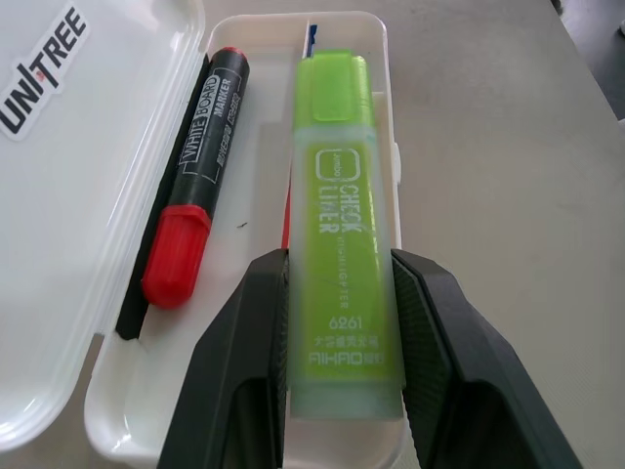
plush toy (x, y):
No plush toy in this image.
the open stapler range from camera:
Can't see any open stapler.
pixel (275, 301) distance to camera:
0.072 m.
